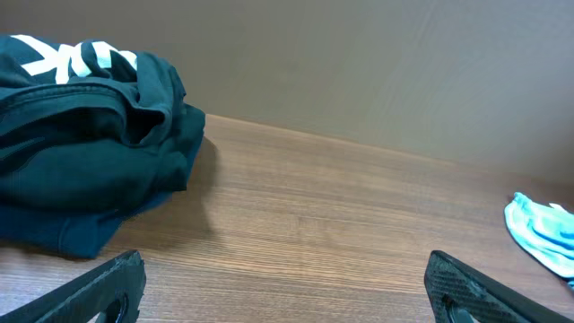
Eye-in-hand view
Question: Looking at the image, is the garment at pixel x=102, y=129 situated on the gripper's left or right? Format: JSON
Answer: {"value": "left"}

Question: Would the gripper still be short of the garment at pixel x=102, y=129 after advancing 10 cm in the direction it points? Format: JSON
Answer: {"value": true}

